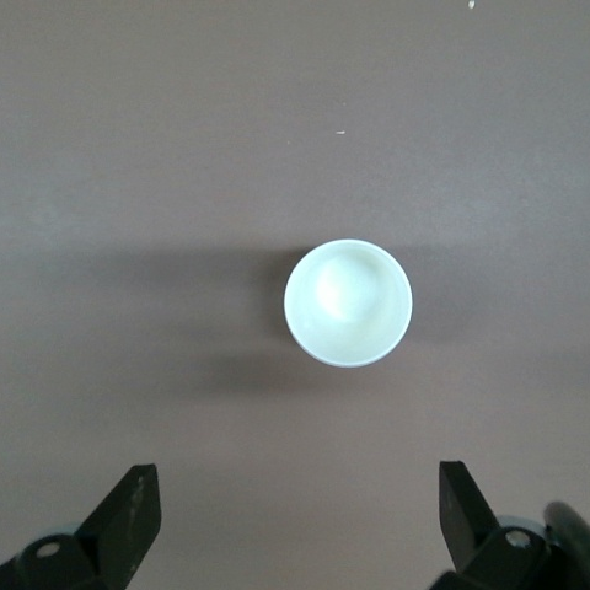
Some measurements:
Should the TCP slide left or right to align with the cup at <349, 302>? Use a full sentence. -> To line up with the cup at <349, 302>, the gripper must shift right.
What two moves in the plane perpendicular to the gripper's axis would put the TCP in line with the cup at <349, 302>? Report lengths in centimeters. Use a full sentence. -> Aligning the claw with the cup at <349, 302> in the gripper's frame takes 2.8 cm to the right and 3.2 cm up.
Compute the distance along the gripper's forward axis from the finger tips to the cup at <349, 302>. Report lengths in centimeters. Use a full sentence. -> Depth-wise, along the approach, the cup at <349, 302> lies in front of the fingers by 20.4 cm.
